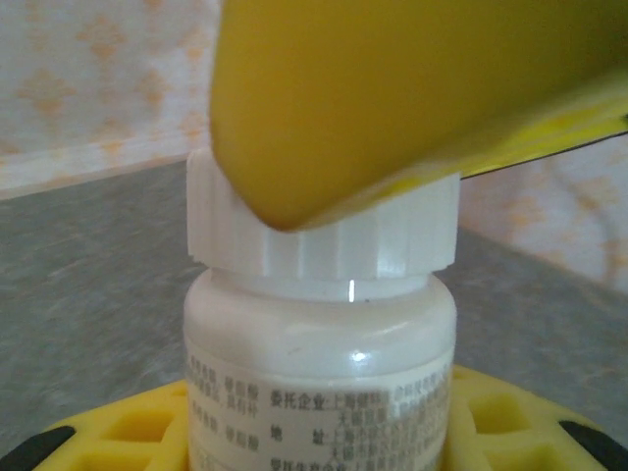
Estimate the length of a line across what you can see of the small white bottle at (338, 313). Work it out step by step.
True size ≈ 4.3 cm
Endpoints: (184, 311), (455, 316)
Apparent size = sqrt((455 - 184)^2 + (316 - 311)^2) = 271 px
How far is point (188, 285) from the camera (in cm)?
35.8
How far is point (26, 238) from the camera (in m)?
0.367
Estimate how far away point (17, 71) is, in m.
0.413
